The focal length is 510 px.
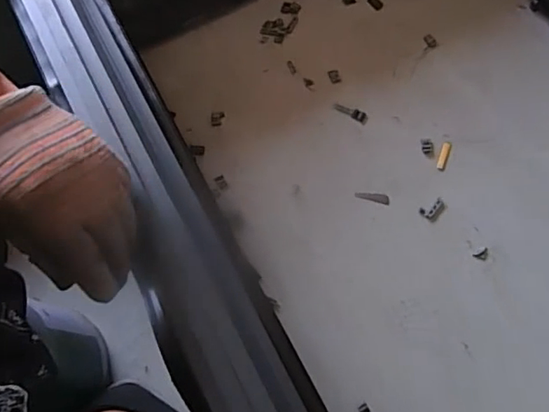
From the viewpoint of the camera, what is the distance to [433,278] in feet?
1.884

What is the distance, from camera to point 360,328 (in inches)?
22.19

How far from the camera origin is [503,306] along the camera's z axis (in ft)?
1.824

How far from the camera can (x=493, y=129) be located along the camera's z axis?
62.6cm

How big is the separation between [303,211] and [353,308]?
0.127 m

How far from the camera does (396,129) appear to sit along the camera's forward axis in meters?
0.626

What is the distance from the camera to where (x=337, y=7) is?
0.692 metres

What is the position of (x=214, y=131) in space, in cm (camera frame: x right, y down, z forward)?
(-7.4, -9.3, 65.2)

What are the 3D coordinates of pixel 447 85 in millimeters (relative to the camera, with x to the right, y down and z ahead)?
(222, -154, 642)

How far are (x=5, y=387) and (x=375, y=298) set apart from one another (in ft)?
1.291

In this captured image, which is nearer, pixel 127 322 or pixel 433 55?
pixel 127 322

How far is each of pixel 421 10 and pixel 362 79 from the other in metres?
0.135

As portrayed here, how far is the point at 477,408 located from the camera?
1.736 ft

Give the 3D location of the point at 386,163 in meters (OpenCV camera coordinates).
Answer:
(0.137, -0.052, 0.617)

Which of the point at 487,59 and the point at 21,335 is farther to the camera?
the point at 487,59

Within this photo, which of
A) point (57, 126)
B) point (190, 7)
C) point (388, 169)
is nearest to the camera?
point (57, 126)

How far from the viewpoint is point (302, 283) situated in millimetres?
579

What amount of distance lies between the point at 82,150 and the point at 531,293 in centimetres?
48.4

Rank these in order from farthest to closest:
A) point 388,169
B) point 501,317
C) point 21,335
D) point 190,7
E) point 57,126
point 190,7 → point 388,169 → point 501,317 → point 57,126 → point 21,335

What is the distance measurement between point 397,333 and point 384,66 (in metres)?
0.336

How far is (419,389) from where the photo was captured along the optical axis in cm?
54.0

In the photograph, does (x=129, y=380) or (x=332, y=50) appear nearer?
(x=129, y=380)

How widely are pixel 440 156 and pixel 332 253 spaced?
0.179 meters
